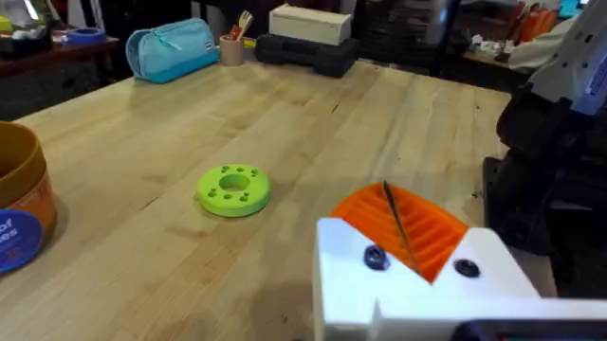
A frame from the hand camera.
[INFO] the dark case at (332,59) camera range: 32.9 in
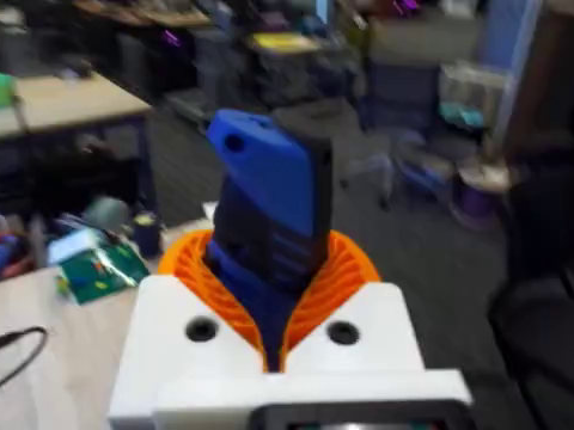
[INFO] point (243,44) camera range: 202.6 in
